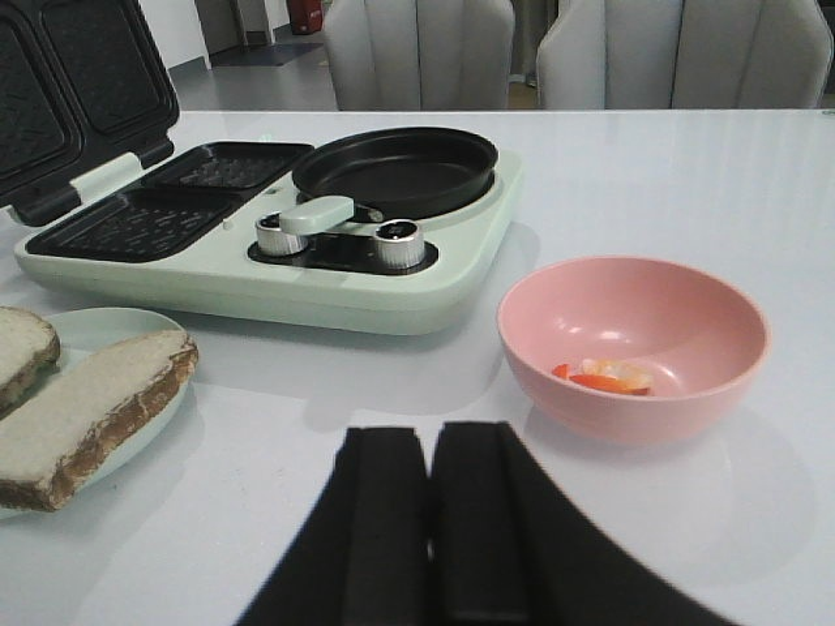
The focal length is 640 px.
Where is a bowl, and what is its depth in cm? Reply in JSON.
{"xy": [666, 318], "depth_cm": 37.8}
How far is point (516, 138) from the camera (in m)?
0.772
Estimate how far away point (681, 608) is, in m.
0.066
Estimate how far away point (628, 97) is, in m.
1.227
